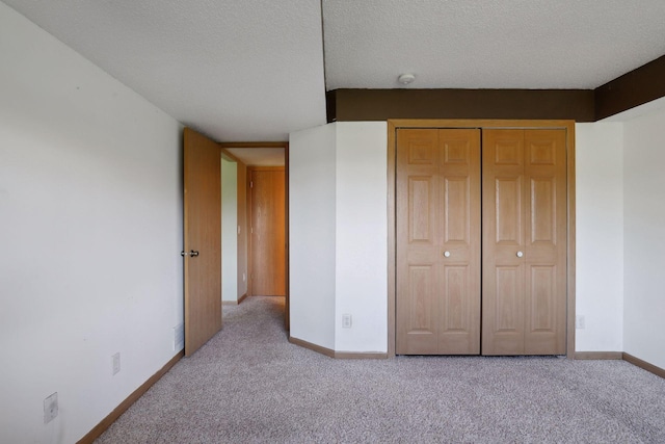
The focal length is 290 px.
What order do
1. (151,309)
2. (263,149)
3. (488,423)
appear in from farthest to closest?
(263,149) > (151,309) > (488,423)

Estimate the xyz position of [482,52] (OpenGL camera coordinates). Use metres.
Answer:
(1.01, 1.13, -1.96)

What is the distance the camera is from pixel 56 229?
4.65 feet

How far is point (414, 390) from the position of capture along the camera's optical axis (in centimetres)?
204

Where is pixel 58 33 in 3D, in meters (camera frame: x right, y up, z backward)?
(-1.29, 0.89, -1.38)

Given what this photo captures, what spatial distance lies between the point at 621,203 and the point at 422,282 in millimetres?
1846

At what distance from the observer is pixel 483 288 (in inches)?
99.0

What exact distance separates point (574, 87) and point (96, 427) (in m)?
4.15

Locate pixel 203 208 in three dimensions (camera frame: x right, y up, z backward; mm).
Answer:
(-1234, 129, -2787)

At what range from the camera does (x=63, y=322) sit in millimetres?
1443

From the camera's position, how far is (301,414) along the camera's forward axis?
1.80 metres

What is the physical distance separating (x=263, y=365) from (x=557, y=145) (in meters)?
3.11

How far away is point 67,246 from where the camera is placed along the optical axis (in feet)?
4.83

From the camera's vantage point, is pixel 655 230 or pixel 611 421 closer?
pixel 611 421

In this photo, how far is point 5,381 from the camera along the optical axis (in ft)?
3.89

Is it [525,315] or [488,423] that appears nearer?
[488,423]

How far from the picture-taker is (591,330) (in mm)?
2520

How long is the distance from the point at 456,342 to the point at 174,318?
95.0 inches

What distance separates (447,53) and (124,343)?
283 cm

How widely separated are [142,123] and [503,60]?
2600mm

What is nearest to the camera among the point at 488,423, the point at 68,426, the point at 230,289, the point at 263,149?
the point at 68,426

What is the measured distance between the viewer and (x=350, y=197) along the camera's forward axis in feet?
8.30
